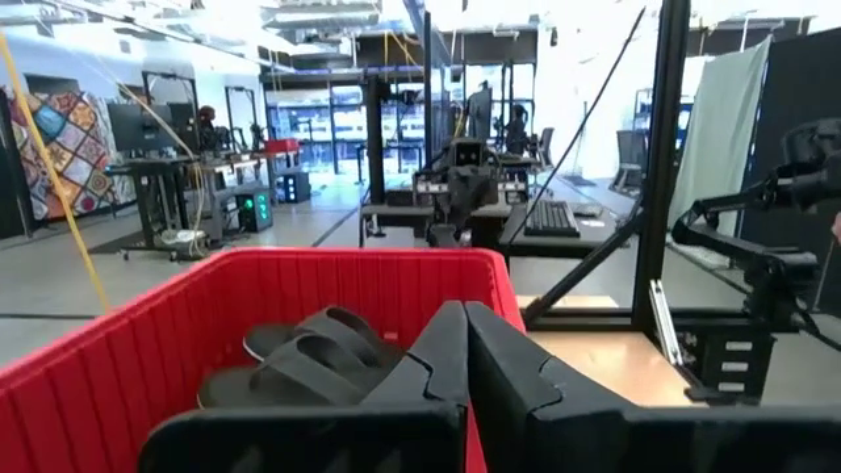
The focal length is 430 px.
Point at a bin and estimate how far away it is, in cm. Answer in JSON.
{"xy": [95, 388], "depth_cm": 40.9}
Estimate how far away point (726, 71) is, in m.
3.378
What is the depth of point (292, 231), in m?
5.129
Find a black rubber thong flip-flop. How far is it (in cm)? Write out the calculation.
Location: (310, 375)
Endpoints: (219, 372), (371, 367)
Apparent size = √((371 - 219)² + (372 - 367)²) = 152 px
Real size ≈ 18.7 cm
Depth = focal length · real size / apparent size = 430 · 18.7 / 152 = 52.9 cm
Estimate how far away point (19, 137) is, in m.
5.132
